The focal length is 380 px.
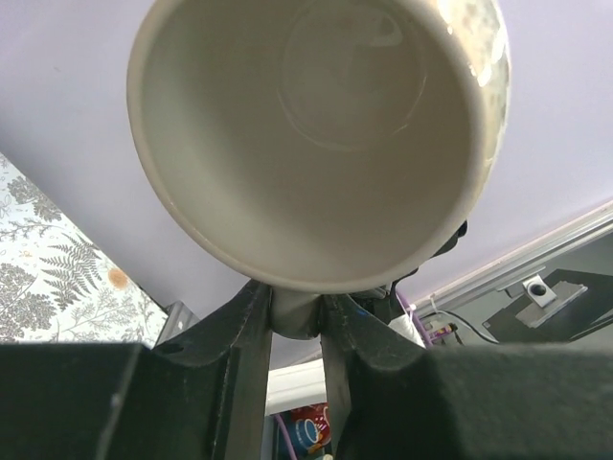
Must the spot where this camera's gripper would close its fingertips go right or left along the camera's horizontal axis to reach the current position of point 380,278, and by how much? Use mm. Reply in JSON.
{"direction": "right", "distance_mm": 21}

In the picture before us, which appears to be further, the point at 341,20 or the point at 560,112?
the point at 560,112

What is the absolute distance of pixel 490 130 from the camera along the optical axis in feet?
0.218

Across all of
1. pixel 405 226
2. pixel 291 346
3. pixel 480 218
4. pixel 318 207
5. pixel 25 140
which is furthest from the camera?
pixel 291 346

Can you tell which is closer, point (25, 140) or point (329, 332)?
point (329, 332)

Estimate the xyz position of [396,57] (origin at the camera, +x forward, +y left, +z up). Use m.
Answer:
(0.121, -0.031, 0.057)

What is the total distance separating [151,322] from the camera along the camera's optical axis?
694 mm

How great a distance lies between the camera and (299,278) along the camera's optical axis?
0.099m

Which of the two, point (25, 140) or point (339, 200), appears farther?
point (25, 140)

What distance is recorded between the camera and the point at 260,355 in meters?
0.093

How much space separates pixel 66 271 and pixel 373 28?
2.046ft

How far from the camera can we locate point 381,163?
0.393ft

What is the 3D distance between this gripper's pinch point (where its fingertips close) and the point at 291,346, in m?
0.736

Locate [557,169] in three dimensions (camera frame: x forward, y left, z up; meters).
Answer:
(0.683, -0.476, 0.118)

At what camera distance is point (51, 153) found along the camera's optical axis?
2.086 feet

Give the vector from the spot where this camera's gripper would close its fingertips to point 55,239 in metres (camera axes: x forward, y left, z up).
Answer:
(0.450, 0.392, 0.009)

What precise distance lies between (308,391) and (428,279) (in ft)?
1.279

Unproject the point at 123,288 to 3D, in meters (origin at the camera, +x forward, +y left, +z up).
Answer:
(0.675, 0.318, -0.100)

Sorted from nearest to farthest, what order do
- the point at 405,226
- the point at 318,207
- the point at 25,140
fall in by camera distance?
the point at 405,226
the point at 318,207
the point at 25,140

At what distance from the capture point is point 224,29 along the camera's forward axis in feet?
0.317

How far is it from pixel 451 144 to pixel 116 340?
64.1cm

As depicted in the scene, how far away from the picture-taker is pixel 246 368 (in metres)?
0.070

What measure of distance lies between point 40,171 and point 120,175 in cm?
13.5

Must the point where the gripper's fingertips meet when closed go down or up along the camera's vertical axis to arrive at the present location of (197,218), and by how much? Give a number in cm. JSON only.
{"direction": "up", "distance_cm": 2.2}

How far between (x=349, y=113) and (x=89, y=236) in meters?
0.710

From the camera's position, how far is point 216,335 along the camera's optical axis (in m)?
0.082

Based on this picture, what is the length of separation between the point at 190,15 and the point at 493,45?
61 mm
